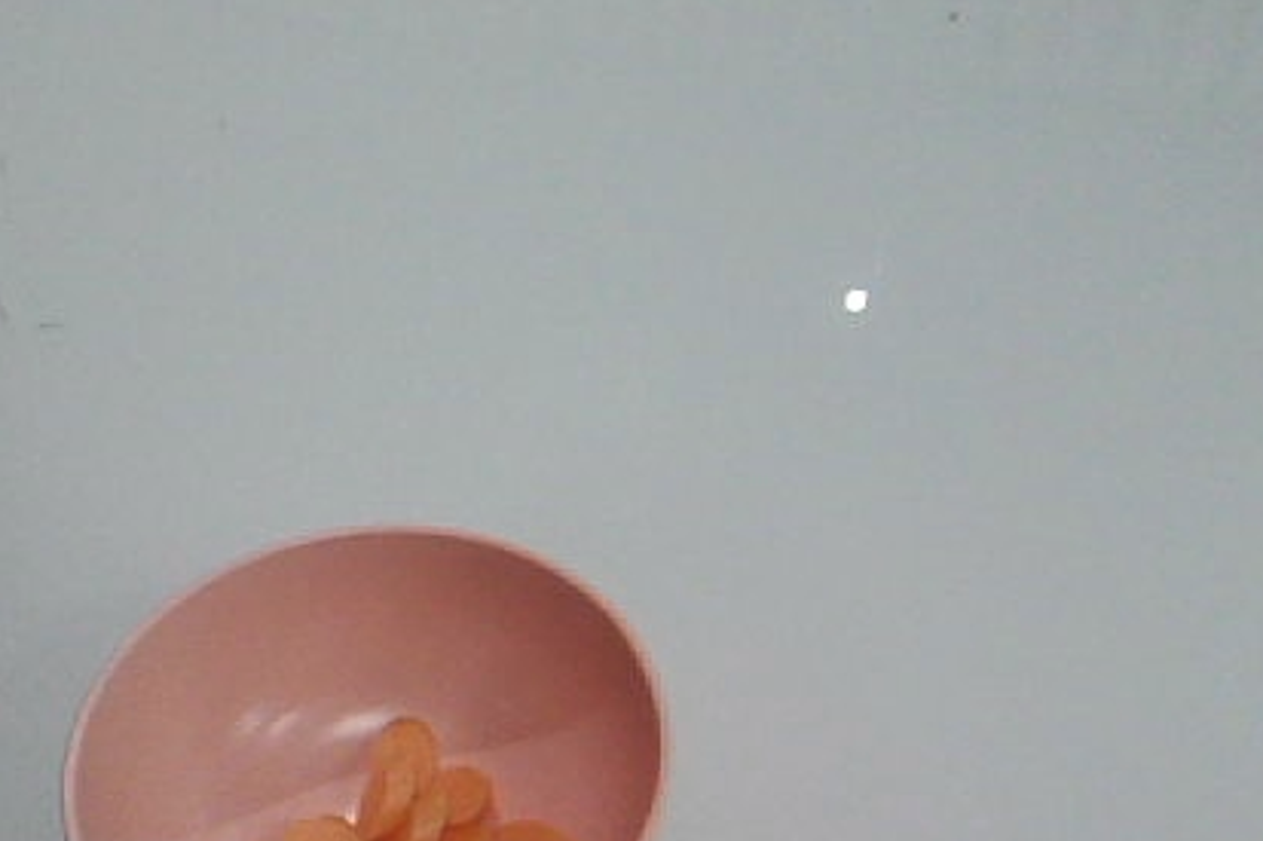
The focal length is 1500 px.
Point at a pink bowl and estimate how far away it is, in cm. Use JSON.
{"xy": [233, 717], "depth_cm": 37.9}
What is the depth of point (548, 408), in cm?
49.0
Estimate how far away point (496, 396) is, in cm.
49.5
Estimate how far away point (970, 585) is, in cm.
43.6
